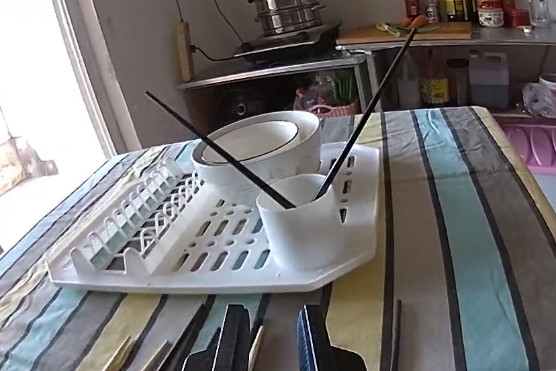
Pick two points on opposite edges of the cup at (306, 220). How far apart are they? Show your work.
True size ≈ 6.3 cm
Edge pixels: (266, 233), (339, 211)
Size in the image = √((339 - 266)² + (233 - 211)²) = 76 px
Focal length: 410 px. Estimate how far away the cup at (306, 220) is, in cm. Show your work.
Distance = focal length × true size / size in the image = 410 × 6.3 / 76 = 34.0 cm
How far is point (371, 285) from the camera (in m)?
0.330
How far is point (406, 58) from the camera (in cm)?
141.2
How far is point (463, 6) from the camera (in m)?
1.293
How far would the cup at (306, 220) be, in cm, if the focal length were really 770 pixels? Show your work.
Distance = focal length × true size / size in the image = 770 × 6.3 / 76 = 63.8 cm
